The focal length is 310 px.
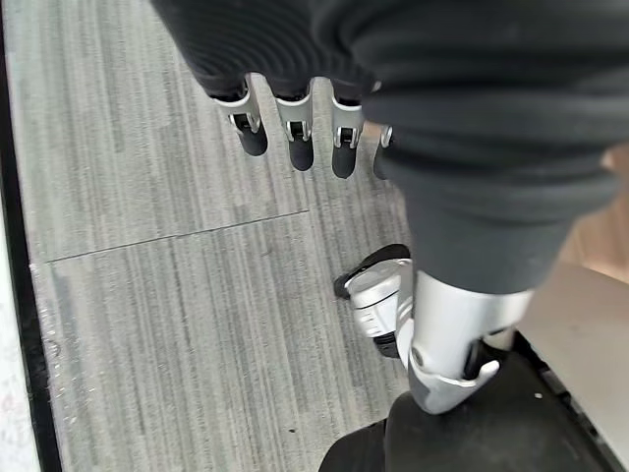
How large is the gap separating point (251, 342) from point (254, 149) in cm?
53.8

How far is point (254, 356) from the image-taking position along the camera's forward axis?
65.9 cm

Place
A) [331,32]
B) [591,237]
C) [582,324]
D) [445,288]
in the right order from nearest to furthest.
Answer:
[331,32], [445,288], [582,324], [591,237]

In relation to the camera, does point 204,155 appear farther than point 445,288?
Yes

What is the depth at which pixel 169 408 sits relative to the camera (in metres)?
0.651

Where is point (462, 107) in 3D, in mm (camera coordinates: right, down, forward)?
(24, -26, 54)

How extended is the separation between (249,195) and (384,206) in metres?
0.304

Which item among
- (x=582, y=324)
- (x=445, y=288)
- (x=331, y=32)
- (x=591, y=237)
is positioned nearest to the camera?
(x=331, y=32)

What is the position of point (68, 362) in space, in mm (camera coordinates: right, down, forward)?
(-547, 234, 661)

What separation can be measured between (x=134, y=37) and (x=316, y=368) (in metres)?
0.868

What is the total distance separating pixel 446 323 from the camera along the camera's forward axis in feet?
0.300

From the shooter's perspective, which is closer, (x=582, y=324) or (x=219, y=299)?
(x=582, y=324)

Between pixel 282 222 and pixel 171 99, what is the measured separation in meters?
0.384

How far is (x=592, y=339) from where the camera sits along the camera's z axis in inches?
4.79

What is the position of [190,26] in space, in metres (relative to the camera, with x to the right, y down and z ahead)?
(-0.031, -0.053, 0.071)

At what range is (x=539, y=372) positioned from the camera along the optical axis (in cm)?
12.1

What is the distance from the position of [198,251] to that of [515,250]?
0.688 m

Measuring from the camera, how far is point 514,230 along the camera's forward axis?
2.49 inches

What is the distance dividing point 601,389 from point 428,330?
2.66 inches

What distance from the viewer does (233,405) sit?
0.651 meters

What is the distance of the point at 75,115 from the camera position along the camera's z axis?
2.314 feet

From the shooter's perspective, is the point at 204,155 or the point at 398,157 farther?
the point at 204,155

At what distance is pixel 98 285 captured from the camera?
2.211 ft
